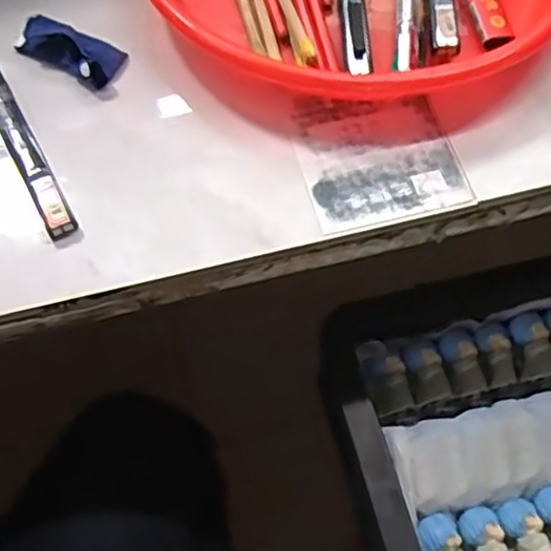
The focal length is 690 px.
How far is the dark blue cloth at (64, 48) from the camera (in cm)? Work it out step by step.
Edges: (24, 28), (118, 76)
Actual span: about 5.9 cm
Apparent span = sqrt((118 - 24)^2 + (76 - 28)^2) = 106 px
Distance from the camera = focal length * actual span / apparent span = 690 * 5.9 / 106 = 38.4 cm
